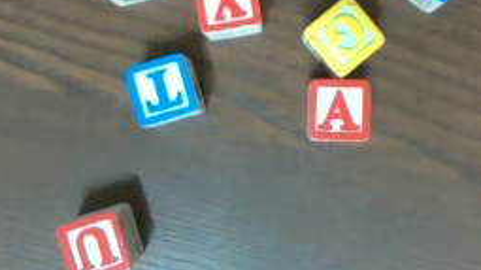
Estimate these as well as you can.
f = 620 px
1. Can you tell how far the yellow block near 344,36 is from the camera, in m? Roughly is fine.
0.30 meters
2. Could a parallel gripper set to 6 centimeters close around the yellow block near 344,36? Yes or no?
yes
